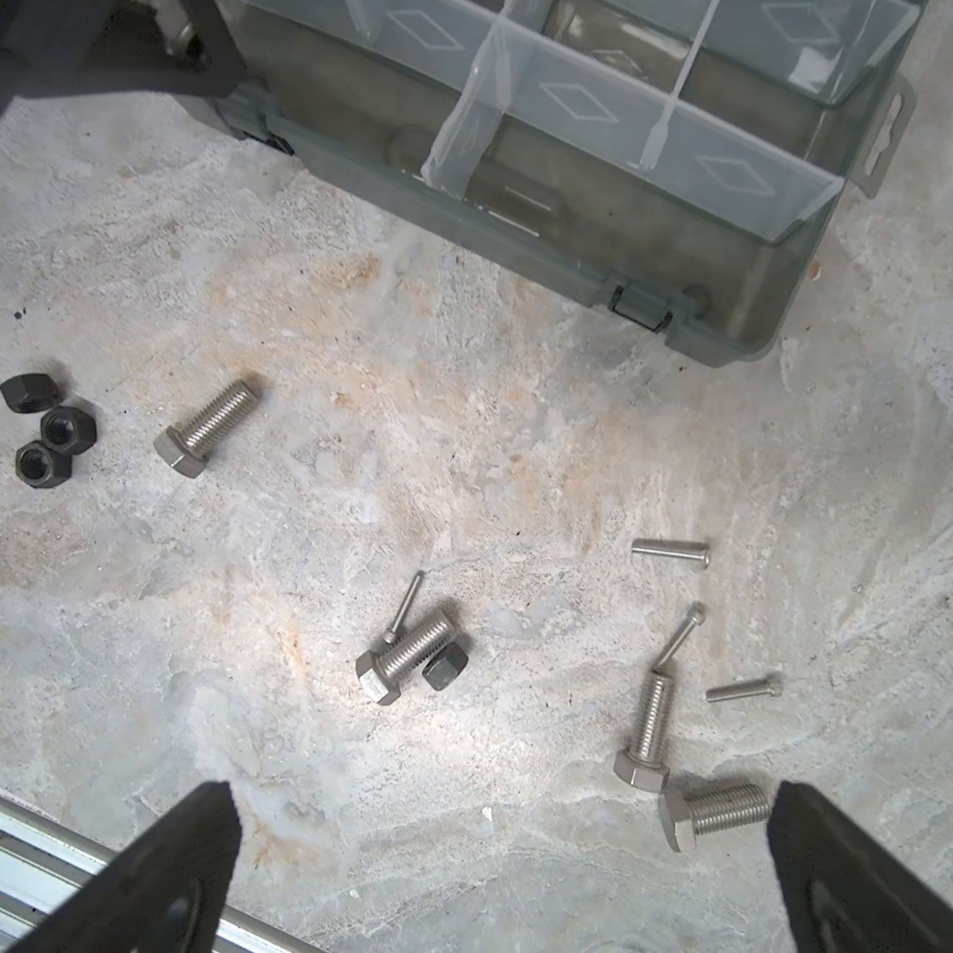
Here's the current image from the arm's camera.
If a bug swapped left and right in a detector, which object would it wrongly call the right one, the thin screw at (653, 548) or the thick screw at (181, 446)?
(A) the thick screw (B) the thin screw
A

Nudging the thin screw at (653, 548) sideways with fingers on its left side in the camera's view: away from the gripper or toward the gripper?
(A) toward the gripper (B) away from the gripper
B

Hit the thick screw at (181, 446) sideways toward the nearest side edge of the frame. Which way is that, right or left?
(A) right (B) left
B

